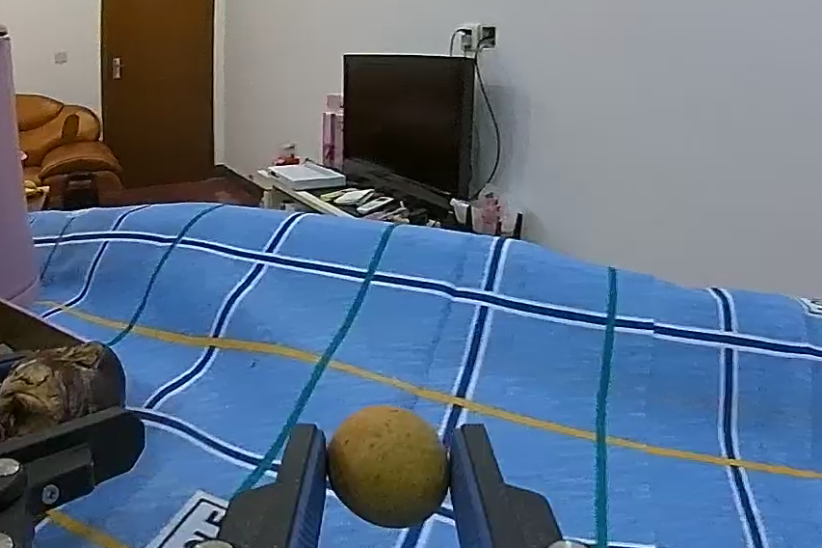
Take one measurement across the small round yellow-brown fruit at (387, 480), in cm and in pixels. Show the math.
Real size ≈ 2.6 cm
Opposite edges: (387, 406), (387, 528)
Apparent size = 528 - 406 = 122 px
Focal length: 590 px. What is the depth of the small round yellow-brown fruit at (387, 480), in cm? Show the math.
Depth = focal length · real size / apparent size = 590 · 2.6 / 122 = 12.6 cm
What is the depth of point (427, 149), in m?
1.91
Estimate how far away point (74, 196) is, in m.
3.08
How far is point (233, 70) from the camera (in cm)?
393.1
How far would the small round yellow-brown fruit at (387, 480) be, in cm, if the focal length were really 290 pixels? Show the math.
Depth = focal length · real size / apparent size = 290 · 2.6 / 122 = 6.2 cm
